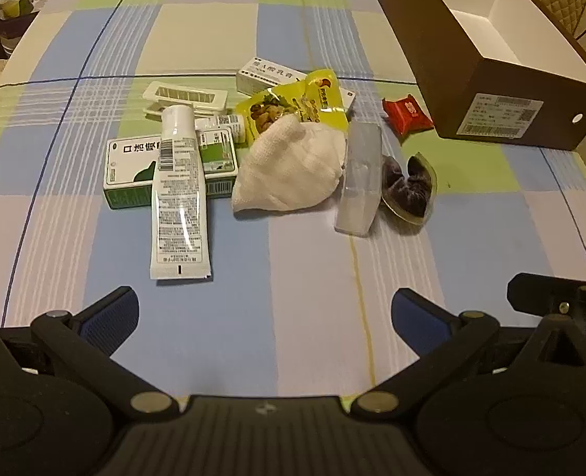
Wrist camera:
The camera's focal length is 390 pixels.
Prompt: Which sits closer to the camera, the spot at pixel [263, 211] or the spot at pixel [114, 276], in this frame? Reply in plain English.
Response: The spot at pixel [114, 276] is nearer the lens.

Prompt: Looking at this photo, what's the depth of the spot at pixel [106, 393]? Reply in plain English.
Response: 6.2 centimeters or so.

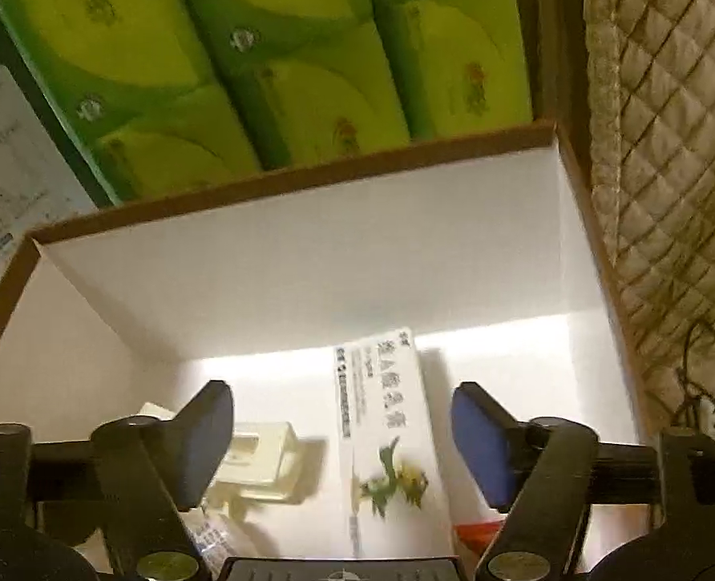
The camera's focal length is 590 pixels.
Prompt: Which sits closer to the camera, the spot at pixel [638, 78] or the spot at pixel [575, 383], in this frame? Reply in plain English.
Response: The spot at pixel [575, 383] is nearer the lens.

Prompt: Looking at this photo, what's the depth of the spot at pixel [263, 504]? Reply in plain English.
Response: 27.1 centimeters or so.

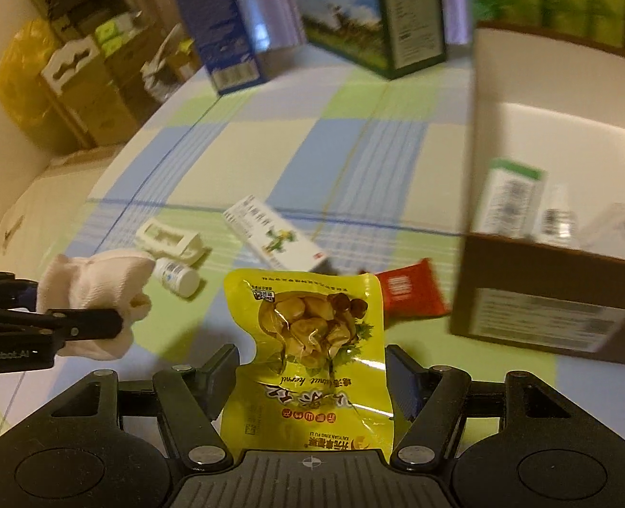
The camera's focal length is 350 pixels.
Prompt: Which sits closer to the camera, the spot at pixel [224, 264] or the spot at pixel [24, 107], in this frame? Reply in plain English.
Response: The spot at pixel [224, 264] is nearer the lens.

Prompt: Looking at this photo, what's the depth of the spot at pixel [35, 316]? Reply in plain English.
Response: 14.4 centimeters or so.

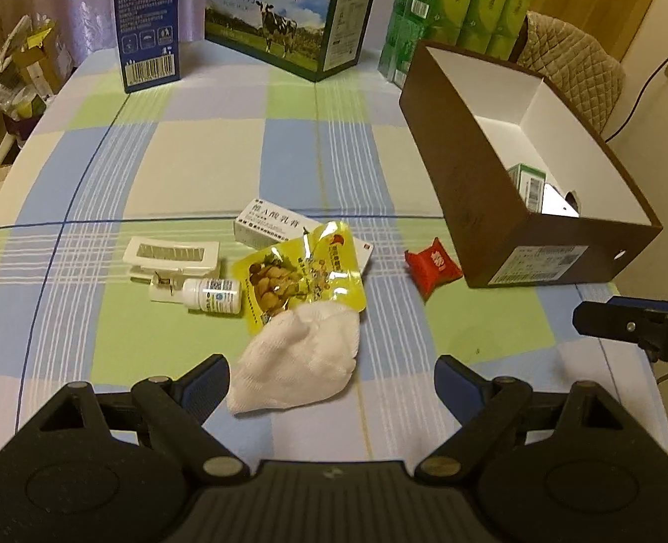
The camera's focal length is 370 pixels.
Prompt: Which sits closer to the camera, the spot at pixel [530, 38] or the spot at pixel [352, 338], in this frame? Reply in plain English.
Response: The spot at pixel [352, 338] is nearer the lens.

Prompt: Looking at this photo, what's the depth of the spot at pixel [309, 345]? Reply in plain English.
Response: 23.9 centimeters or so.

